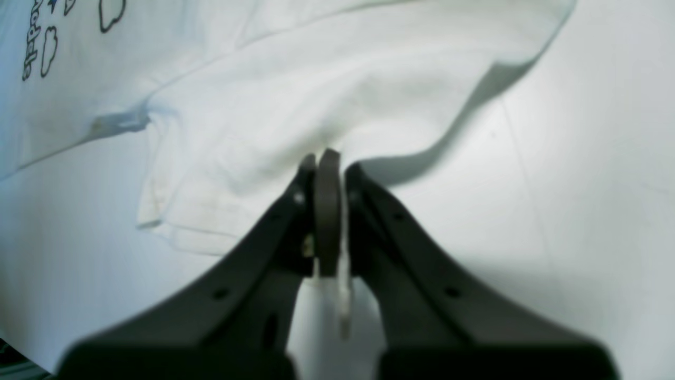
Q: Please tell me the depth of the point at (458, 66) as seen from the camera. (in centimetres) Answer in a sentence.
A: The distance from the camera to the point at (458, 66) is 11.5 centimetres.
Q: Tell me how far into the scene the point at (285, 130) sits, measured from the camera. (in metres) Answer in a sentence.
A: The camera sees the point at (285, 130) at a depth of 0.135 metres.
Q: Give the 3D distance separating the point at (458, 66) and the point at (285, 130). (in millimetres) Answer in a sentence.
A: The direct distance between the point at (458, 66) and the point at (285, 130) works out to 78 millimetres.
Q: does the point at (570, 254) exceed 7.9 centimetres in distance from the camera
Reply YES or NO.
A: YES
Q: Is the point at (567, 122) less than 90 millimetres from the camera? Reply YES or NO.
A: NO
